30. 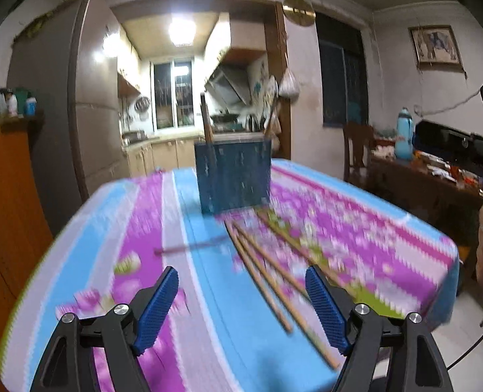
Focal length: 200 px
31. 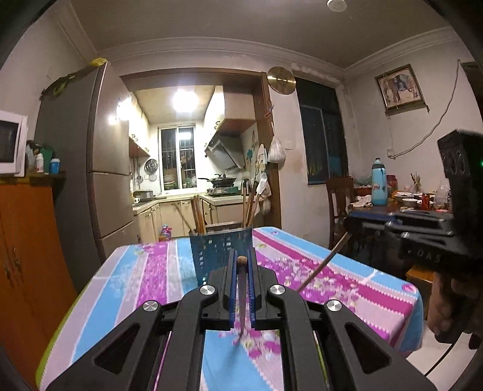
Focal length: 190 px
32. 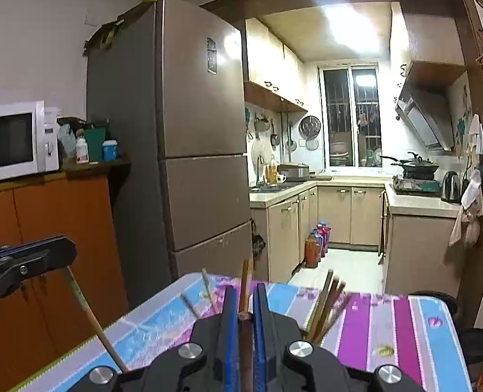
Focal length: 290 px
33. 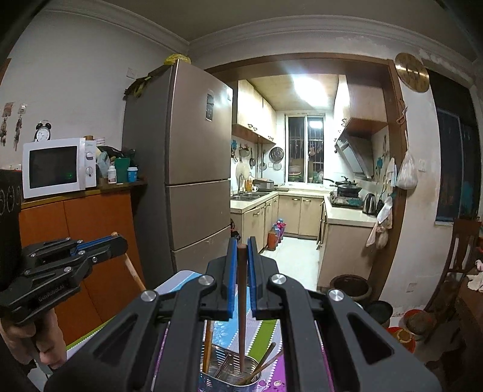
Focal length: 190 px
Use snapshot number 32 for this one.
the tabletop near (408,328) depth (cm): 48.7
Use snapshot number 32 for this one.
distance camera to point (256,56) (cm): 212.5
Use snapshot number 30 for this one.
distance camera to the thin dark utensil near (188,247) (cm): 29.1
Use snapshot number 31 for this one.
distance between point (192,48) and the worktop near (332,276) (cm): 212.9
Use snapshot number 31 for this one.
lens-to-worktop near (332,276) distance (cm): 39.9
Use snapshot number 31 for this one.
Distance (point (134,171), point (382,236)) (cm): 377.8
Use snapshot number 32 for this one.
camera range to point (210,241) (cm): 120.5
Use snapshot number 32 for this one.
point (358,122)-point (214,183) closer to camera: point (214,183)
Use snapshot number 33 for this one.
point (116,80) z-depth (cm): 90.9
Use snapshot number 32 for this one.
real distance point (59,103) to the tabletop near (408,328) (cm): 159.2
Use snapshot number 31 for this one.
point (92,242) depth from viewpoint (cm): 73.3
